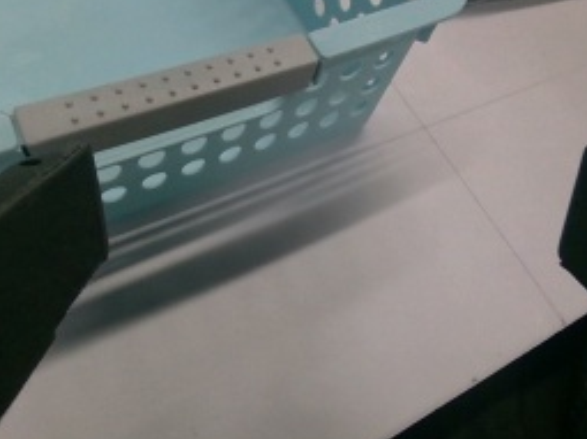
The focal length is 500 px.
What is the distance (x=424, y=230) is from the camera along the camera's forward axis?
0.215 m

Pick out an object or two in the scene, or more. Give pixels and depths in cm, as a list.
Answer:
- grey handle strip (166, 97): 12.4 cm

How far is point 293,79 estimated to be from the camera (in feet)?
0.462

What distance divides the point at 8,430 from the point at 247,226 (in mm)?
106

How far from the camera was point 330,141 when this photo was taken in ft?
0.748

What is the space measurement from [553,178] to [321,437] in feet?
0.540

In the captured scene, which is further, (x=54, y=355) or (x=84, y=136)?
(x=54, y=355)

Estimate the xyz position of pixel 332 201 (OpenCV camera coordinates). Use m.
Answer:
(0.017, -0.008, 0.215)

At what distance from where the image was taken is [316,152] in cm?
22.4

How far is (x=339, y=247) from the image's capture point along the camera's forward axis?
0.205 m

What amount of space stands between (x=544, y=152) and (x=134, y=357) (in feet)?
0.687

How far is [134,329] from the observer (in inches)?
7.04

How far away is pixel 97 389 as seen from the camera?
16.8 cm

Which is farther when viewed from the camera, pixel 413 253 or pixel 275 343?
pixel 413 253

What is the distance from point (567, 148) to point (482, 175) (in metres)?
0.055

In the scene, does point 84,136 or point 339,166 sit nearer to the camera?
point 84,136

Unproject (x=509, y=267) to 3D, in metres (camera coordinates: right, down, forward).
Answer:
(0.093, 0.021, 0.214)

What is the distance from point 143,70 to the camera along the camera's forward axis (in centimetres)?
22.8
